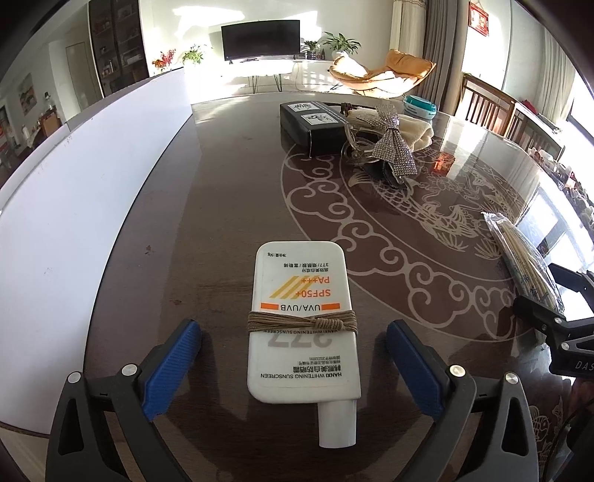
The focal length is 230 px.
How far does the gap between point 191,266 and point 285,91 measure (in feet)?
8.613

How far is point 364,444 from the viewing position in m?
0.079

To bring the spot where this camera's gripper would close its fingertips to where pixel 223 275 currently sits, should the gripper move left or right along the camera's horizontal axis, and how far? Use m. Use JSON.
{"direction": "left", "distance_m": 0.041}

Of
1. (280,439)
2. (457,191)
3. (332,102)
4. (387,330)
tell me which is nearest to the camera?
(280,439)

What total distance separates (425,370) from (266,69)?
269.5 centimetres

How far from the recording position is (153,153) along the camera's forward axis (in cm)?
21.3

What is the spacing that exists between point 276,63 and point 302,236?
2599mm

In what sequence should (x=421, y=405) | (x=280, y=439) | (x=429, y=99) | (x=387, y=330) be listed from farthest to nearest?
(x=429, y=99), (x=387, y=330), (x=280, y=439), (x=421, y=405)

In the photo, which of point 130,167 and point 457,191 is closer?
point 130,167

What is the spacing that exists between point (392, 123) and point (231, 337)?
206 mm

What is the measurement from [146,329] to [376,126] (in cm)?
23.8

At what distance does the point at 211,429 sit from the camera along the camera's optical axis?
84mm

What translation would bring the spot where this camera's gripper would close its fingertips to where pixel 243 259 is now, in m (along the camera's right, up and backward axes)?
(-0.030, 0.033, -0.013)

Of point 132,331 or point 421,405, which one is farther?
point 132,331

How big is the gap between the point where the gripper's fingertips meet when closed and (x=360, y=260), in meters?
0.057

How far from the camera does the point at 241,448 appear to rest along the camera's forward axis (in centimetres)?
7.9

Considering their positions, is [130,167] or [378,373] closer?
[378,373]

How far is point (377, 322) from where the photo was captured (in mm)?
118

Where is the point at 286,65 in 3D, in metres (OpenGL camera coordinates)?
(-0.053, 2.032, -1.796)

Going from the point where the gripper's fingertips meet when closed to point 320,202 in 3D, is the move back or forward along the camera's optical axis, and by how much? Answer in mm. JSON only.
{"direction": "forward", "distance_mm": 44}

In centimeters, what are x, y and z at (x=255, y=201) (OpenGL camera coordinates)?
(-2.8, 4.4, -17.6)

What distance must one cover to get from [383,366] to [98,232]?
8.34 inches

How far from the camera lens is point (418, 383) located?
6.9 cm

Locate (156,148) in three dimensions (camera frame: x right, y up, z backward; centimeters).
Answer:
(-16.3, 13.1, -21.9)

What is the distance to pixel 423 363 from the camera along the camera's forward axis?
7.0 cm

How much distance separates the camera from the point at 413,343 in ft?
0.273

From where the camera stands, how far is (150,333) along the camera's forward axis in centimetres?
11.2
